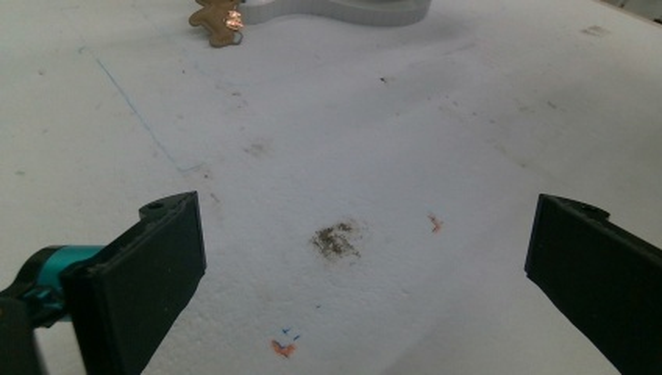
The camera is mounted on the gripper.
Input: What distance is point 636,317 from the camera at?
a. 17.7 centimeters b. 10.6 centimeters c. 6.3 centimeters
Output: c
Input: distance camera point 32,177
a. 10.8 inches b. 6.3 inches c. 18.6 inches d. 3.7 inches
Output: b
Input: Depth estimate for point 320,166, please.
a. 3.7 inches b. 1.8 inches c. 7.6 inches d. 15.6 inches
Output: c
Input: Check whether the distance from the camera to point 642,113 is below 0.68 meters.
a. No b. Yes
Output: b
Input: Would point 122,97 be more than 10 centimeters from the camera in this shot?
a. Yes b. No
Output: a
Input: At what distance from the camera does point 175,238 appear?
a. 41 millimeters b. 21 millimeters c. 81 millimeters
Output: c
